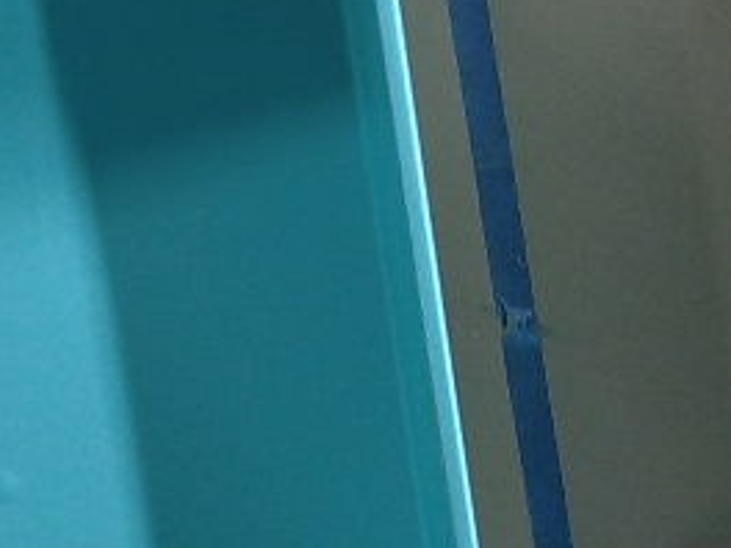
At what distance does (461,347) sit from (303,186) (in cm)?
5.9

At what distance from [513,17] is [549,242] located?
0.192ft

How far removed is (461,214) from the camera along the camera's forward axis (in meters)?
0.337

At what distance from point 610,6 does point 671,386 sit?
9.9 centimetres

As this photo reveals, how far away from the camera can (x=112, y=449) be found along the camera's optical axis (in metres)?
0.344

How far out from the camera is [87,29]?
0.333 metres

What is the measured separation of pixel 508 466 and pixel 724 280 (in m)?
0.074

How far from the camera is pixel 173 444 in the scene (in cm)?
34.4

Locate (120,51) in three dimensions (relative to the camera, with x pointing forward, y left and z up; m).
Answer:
(0.333, 0.064, 0.058)

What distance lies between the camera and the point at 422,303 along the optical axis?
9.38 inches

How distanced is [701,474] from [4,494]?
18.6 cm

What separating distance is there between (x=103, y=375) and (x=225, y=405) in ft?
0.111

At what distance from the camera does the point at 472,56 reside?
33.3 centimetres

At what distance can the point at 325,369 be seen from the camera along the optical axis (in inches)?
13.44

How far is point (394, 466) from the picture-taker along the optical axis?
34.4 centimetres

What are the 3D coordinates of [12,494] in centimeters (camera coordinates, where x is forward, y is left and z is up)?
(34.6, 9.6, -6.0)

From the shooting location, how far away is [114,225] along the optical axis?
0.338 meters

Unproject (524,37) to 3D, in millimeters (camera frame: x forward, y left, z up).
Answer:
(332, -41, 61)
